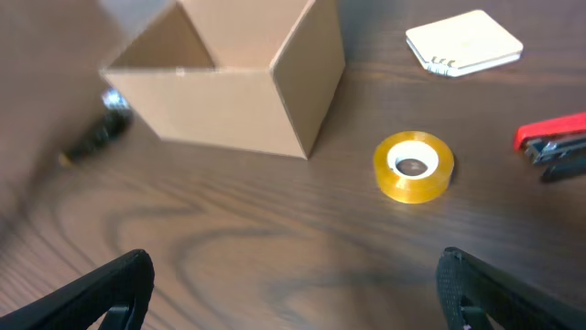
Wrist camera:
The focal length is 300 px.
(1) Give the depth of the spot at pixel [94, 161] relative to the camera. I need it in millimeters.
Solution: The spot at pixel [94, 161] appears at a camera distance of 366 mm.
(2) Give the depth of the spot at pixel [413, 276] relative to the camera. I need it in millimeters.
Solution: The spot at pixel [413, 276] appears at a camera distance of 191 mm.
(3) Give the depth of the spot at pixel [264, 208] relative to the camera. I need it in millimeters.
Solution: The spot at pixel [264, 208] appears at a camera distance of 255 mm.
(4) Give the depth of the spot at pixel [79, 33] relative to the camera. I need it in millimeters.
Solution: The spot at pixel [79, 33] appears at a camera distance of 676 mm.
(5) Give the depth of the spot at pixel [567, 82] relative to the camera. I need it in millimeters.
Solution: The spot at pixel [567, 82] appears at a camera distance of 240 mm.
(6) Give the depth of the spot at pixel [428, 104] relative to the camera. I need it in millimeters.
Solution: The spot at pixel [428, 104] appears at a camera distance of 269 mm.
